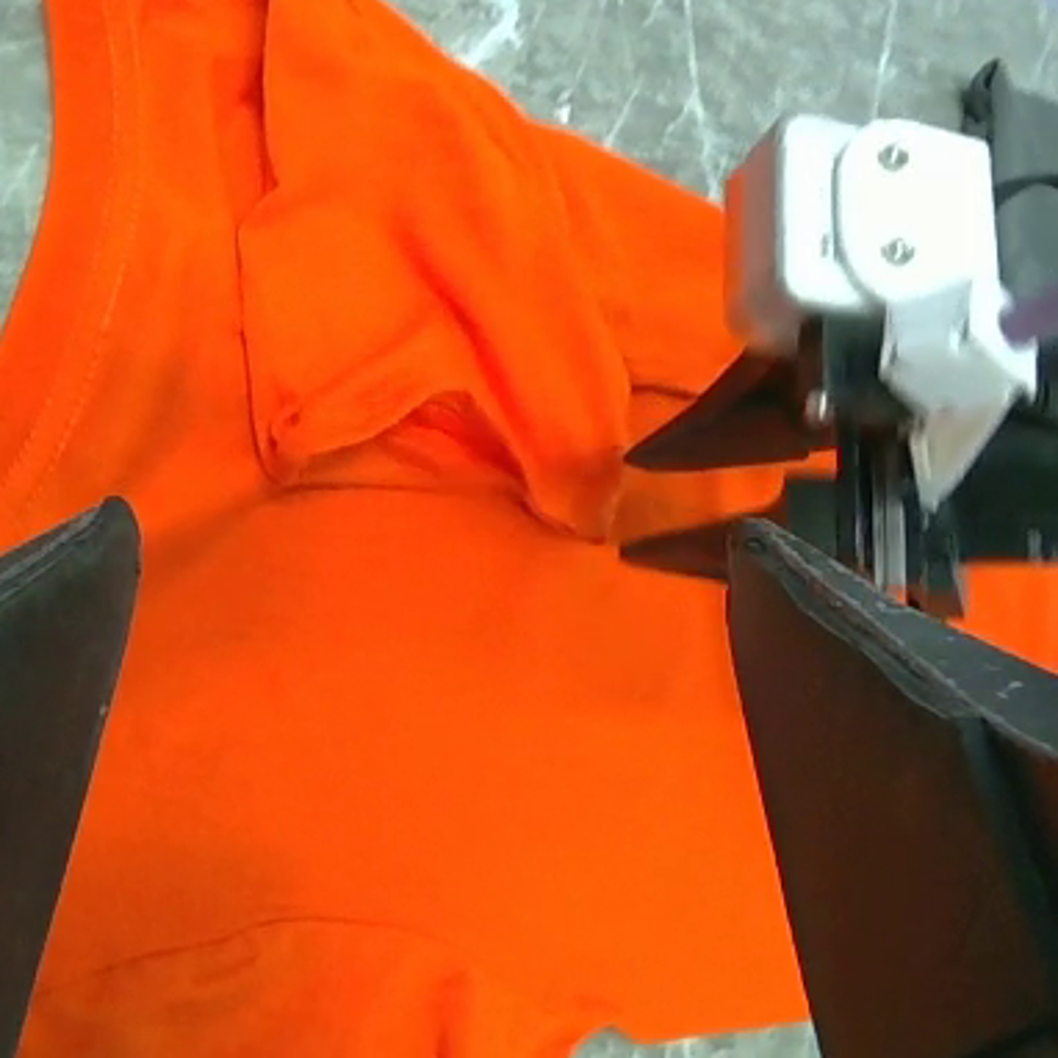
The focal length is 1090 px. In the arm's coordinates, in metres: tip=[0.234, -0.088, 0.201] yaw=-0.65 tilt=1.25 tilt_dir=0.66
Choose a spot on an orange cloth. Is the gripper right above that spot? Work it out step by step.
Orange cloth: at (425, 810)
Going straight down, the gripper lands at: (32, 623)
Gap right in the picture: about 0.130 m
Gap up in the picture: about -0.052 m
Picture right, in the arm's axes = (cos(yaw), sin(yaw)) = (cos(-0.65), sin(-0.65)) = (0.796, -0.605)
Picture up, in the arm's axes = (-sin(yaw), cos(yaw)) = (0.605, 0.796)
Move = gap right * picture right + gap up * picture up = 0.130 * (0.796, -0.605) + (-0.052) * (0.605, 0.796) = (0.072, -0.120) m
New position = tip + move = (0.234, -0.088) + (0.072, -0.120) = (0.306, -0.208) m
Distance to move = sqrt(0.072^2 + (-0.120)^2) = 0.140 m
Lined up (within 0.02 m)? 0.140 >= 0.02, so no
